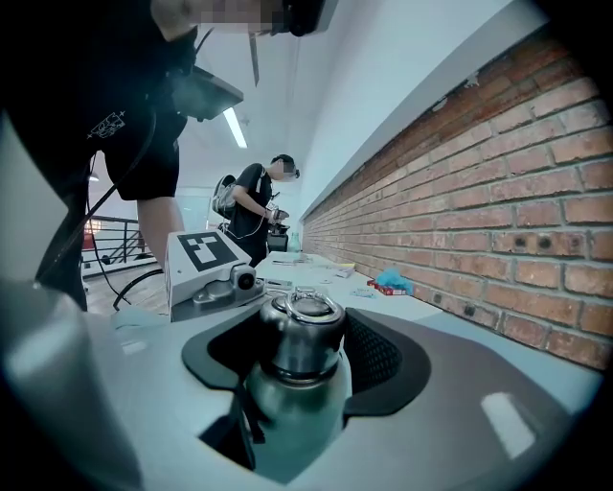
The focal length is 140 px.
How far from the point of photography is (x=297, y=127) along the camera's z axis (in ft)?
7.942

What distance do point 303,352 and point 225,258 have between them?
11.6cm

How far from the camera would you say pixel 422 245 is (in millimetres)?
409

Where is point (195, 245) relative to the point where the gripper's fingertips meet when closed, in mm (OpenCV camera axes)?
(-104, -51, 17)

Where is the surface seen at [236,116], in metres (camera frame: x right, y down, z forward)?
(-1.185, -2.133, 1.811)

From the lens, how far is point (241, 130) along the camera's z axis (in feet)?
7.309

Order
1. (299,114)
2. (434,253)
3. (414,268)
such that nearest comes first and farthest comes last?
(434,253)
(414,268)
(299,114)

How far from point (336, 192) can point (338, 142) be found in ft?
1.559

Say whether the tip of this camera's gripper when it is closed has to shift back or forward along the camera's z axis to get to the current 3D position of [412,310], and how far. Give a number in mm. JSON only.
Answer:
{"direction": "forward", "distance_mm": 225}

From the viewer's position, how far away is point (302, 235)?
3.625 metres

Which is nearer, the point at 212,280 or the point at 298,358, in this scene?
the point at 298,358

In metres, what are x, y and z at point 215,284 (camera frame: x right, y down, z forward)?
(-0.086, 0.040, 0.120)

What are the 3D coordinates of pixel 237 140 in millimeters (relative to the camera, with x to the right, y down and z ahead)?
(-1458, -2155, 2473)

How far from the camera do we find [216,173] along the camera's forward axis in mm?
3306

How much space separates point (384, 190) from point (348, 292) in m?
0.525

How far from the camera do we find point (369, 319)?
0.071m

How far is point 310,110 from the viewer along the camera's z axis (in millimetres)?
1957

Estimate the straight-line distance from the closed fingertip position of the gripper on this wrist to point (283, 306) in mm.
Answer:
29

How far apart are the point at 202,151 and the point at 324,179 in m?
3.932

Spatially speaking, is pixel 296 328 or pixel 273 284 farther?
pixel 273 284

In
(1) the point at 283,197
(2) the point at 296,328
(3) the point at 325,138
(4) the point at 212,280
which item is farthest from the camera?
(1) the point at 283,197

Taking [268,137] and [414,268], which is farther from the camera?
[268,137]

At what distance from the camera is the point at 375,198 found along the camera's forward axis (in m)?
0.711

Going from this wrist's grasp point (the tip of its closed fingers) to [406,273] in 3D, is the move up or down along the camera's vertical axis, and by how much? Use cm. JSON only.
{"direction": "down", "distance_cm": 6.5}

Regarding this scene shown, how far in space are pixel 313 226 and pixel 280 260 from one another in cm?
151.6

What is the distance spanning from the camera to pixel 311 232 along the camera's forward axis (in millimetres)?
2560

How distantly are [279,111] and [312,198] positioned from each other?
6.163ft
